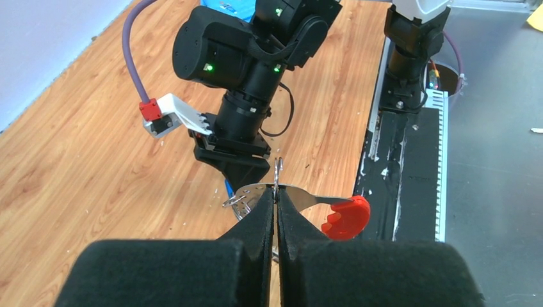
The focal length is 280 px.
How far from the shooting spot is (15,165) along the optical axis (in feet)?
1.702

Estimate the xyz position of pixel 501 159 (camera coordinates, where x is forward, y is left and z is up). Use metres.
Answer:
(0.434, -0.358, -0.005)

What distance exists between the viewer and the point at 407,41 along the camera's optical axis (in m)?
0.438

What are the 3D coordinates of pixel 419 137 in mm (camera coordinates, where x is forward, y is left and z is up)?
(466, -242, 31)

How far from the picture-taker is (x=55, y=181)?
49.2cm

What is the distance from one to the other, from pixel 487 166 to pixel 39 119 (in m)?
0.852

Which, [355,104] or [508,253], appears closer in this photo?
[508,253]

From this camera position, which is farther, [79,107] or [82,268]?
[79,107]

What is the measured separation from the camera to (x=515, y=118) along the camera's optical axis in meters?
0.471

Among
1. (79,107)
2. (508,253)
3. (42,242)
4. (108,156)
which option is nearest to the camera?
(508,253)

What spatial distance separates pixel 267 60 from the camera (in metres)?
0.282

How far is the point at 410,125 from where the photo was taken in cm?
48.1

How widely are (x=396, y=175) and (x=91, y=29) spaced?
0.821m

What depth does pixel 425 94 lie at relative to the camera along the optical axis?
510 millimetres

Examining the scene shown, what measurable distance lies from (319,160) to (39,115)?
0.599 meters

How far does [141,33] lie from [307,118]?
50.9cm

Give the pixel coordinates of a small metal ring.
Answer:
(280, 171)

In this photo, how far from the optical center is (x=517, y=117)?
0.471 m
